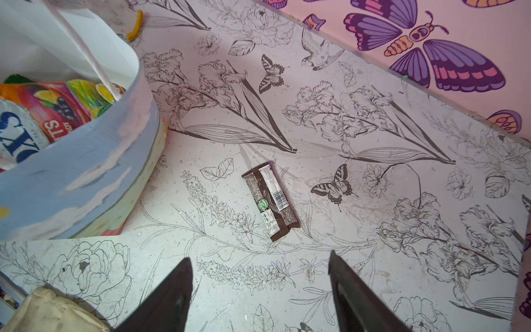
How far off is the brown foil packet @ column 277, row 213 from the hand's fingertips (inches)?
about 9.5 in

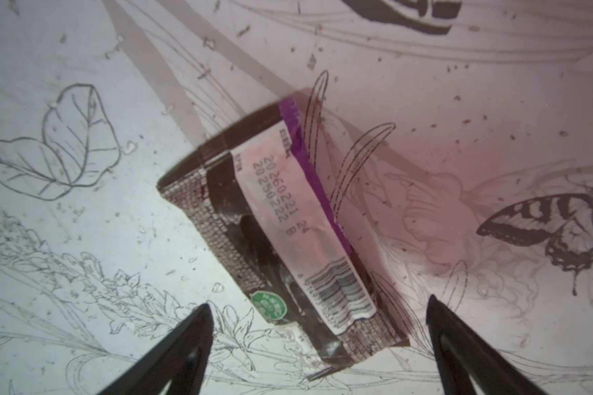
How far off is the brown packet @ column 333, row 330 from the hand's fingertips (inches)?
about 0.4 in

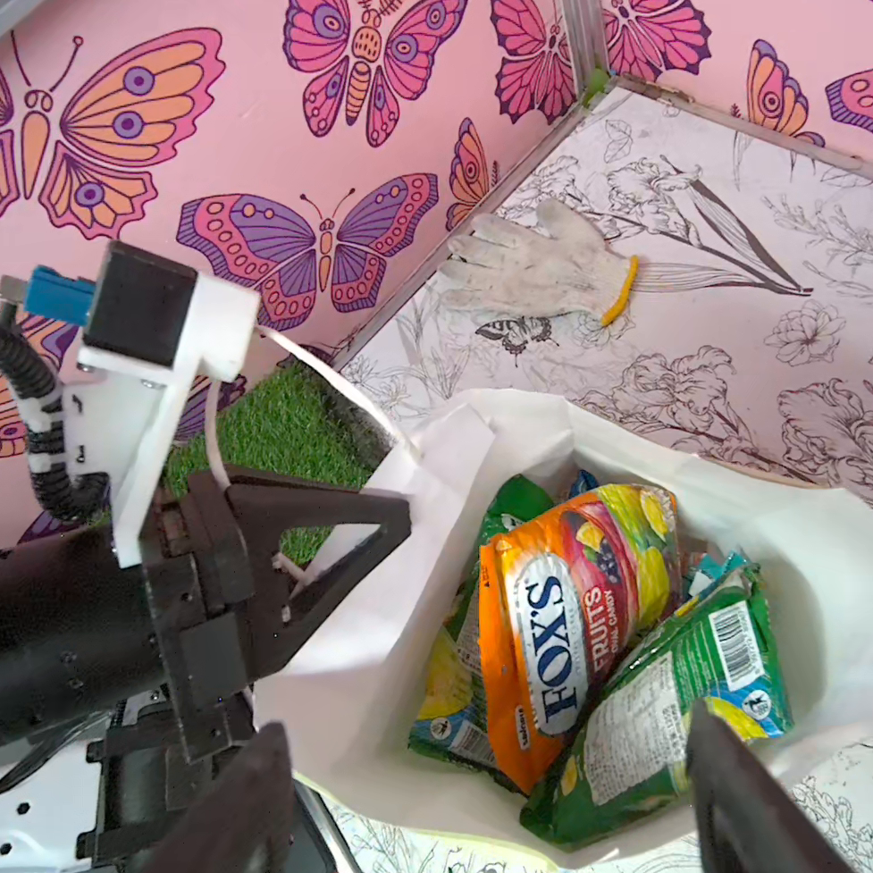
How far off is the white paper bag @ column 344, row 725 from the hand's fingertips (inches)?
about 7.9 in

